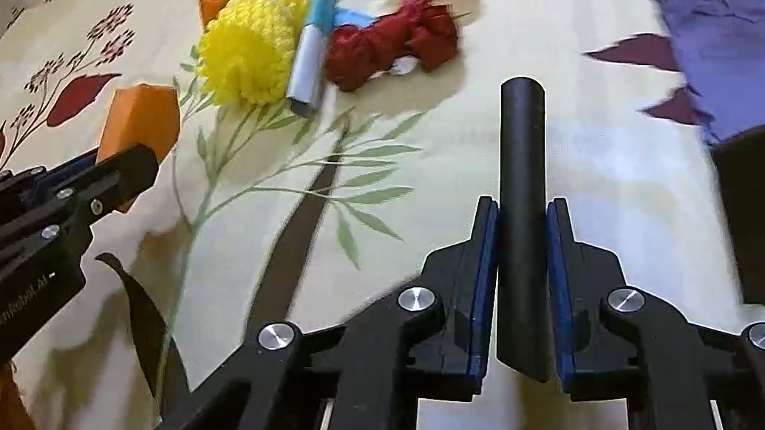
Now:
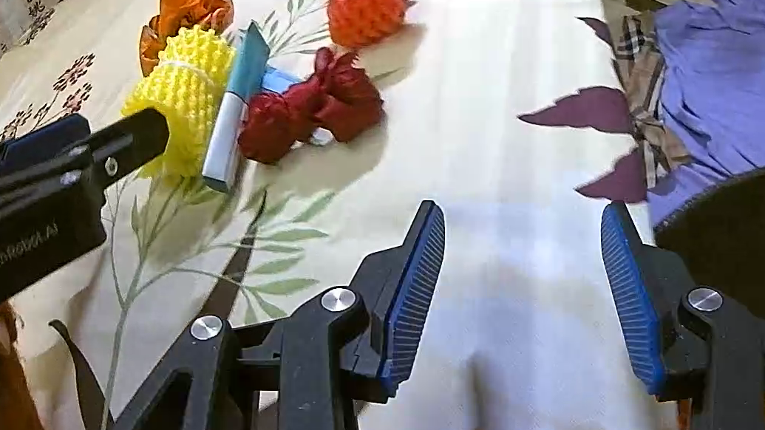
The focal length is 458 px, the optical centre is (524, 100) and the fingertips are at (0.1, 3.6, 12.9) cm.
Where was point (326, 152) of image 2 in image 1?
[408, 80]
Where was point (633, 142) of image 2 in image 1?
[683, 80]
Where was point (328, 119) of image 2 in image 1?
[419, 47]
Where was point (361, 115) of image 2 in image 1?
[446, 47]
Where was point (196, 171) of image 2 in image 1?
[273, 98]
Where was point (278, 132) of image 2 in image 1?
[367, 59]
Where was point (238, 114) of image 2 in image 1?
[321, 45]
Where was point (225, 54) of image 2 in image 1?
out of view
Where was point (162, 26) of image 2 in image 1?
out of view
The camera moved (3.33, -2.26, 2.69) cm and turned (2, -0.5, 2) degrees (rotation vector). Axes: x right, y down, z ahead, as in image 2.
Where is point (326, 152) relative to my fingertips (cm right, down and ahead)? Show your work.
Same point in image 1: (408, 80)
Lens distortion: too large to triangulate
Depth by eye ≈ 18.5 cm
Right of the camera ≈ -8.6 cm
Down from the camera ≈ 2.2 cm
Offset = (right, down, depth) - fingertips = (-8.6, 2.2, 18.5) - (0.1, 3.6, 12.9) = (-8.7, -1.4, 5.6) cm
Would the fingertips close on that exact spot? no
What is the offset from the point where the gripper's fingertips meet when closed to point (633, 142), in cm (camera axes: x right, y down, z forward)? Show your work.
Same point in image 1: (683, 80)
Lens distortion: too large to triangulate
Depth by eye ≈ 18.3 cm
Right of the camera = (x - centre x) · depth / focal length = (633 - 524) · 18.3 / 458 = 4.4 cm
Down from the camera = (y - centre y) · depth / focal length = (142 - 100) · 18.3 / 458 = 1.7 cm
Offset = (right, down, depth) - fingertips = (4.4, 1.7, 18.3) - (0.1, 3.6, 12.9) = (4.3, -1.9, 5.4) cm
Would the fingertips close on that exact spot? no
